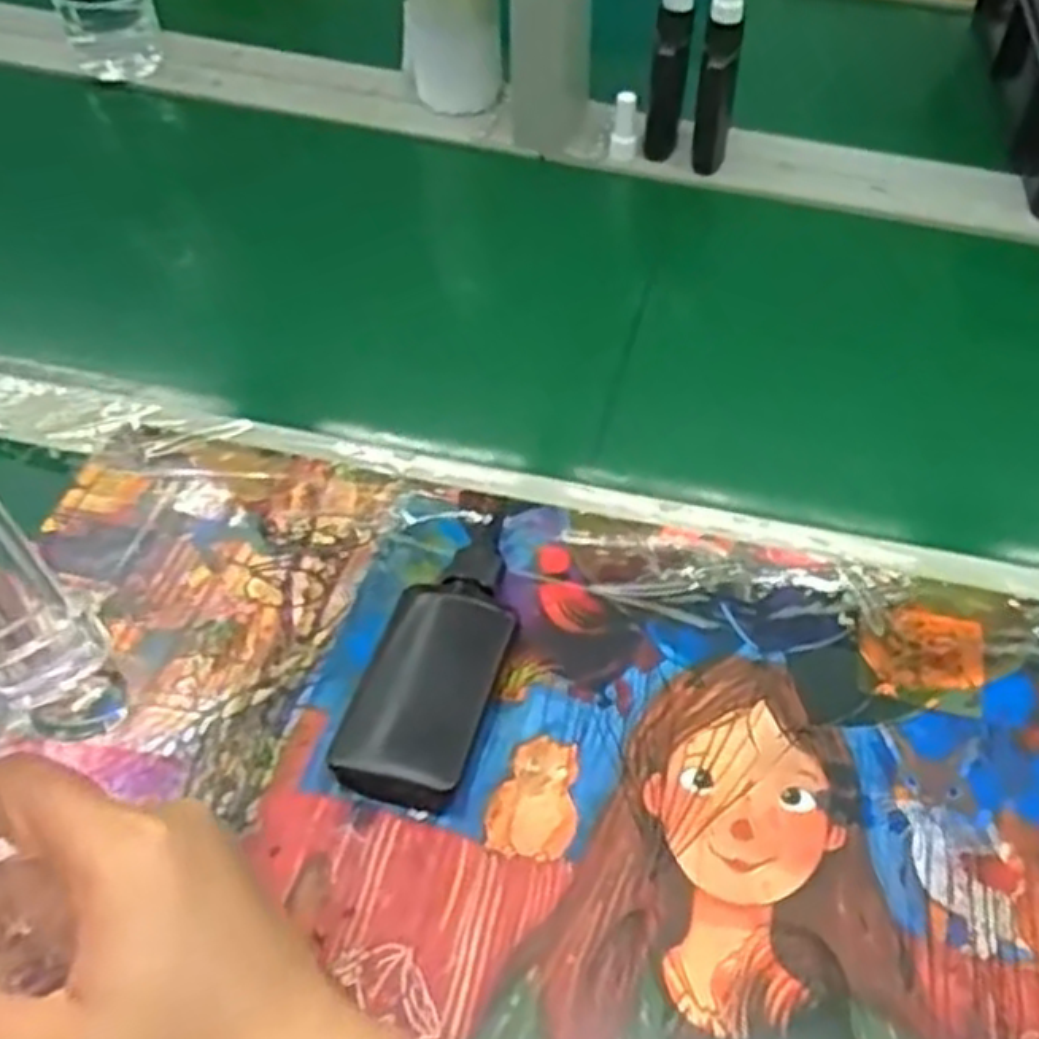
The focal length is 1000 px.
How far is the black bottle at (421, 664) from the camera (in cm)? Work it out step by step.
Endpoints: (504, 516), (375, 801)
True span ≈ 13.8 cm
Span in the image = √((504 − 375)² + (801 − 516)²) = 313 px
Distance = focal length × true span / span in the image = 1000 × 13.8 / 313 = 44.1 cm
